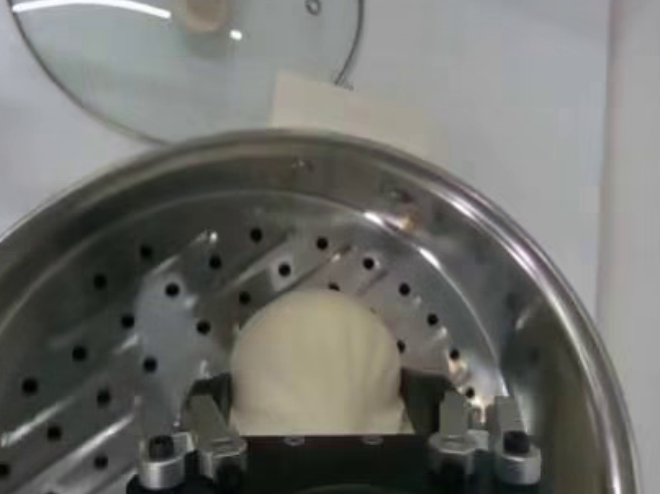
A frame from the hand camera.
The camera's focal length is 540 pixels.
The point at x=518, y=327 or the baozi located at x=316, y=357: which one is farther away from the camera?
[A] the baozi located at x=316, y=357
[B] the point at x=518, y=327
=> B
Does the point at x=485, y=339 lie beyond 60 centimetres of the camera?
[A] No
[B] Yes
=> A
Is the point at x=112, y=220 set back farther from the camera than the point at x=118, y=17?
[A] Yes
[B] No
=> B
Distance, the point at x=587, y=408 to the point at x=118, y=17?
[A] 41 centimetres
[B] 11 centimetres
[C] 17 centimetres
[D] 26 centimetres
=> A
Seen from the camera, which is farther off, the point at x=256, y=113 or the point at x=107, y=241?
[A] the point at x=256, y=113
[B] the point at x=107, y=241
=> A
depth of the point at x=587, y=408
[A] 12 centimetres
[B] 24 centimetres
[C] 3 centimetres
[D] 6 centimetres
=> B
